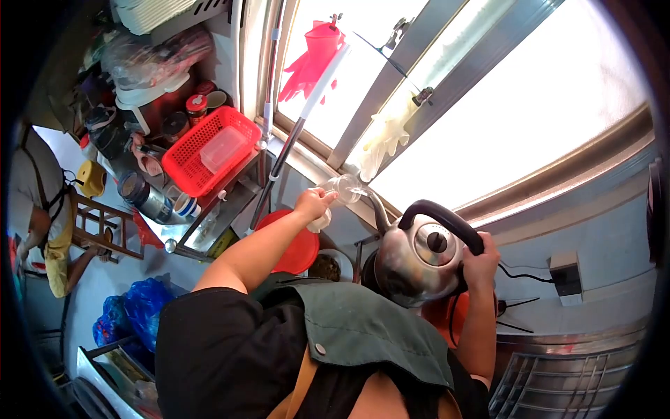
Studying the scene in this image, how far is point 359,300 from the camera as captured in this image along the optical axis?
253 millimetres

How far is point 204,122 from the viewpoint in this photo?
49.6 cm

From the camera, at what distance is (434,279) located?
1.498 feet

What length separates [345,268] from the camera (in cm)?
127.6

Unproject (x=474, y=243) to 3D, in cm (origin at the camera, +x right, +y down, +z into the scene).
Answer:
(24.4, 5.4, 32.3)

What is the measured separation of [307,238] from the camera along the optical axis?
3.572 ft

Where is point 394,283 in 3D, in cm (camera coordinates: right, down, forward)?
(12.5, 15.6, 44.9)

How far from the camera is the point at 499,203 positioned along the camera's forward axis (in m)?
0.41

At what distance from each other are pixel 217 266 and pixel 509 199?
0.63 m

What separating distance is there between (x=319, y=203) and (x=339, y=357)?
352 millimetres

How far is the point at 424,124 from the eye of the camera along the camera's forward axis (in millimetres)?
380

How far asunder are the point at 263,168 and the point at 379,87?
1.672 feet

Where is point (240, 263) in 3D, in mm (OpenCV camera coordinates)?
(-156, 81, 315)

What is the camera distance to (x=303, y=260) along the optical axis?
1023 millimetres

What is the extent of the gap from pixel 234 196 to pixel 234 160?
0.34 m

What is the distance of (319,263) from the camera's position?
1235mm
